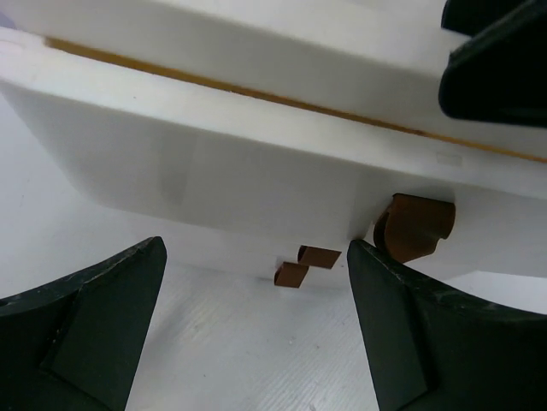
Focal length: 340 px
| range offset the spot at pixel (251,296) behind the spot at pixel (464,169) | 7.8 inches |
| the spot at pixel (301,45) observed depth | 2.9 inches |
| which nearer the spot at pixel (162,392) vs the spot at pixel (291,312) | the spot at pixel (162,392) |
